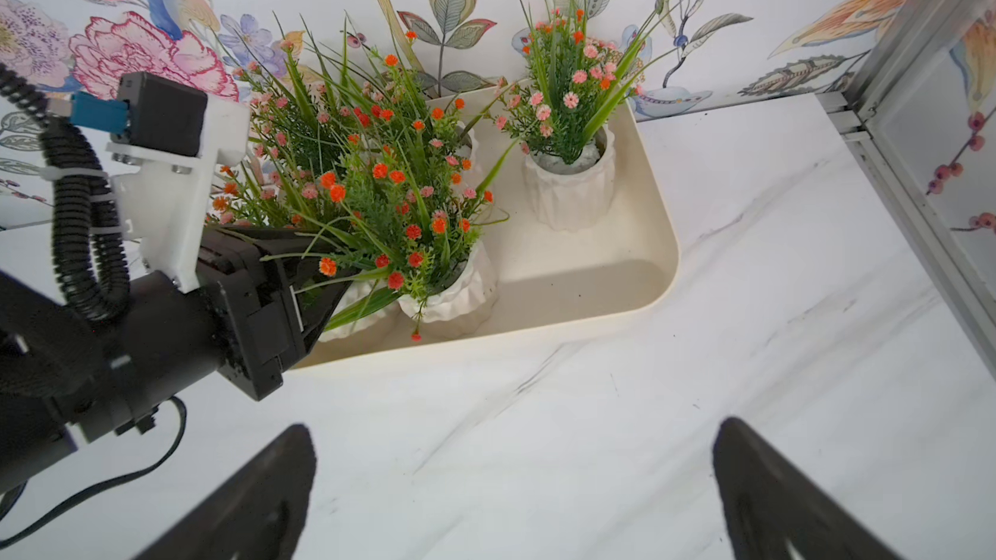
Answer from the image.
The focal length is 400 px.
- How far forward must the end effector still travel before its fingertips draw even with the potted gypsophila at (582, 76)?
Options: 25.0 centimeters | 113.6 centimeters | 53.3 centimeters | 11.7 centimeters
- 25.0 centimeters
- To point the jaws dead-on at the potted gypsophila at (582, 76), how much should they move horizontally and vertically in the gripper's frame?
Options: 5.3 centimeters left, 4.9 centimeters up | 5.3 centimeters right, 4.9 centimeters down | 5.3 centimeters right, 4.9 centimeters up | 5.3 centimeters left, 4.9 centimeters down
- 5.3 centimeters right, 4.9 centimeters up
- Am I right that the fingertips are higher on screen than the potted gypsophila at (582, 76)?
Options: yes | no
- no
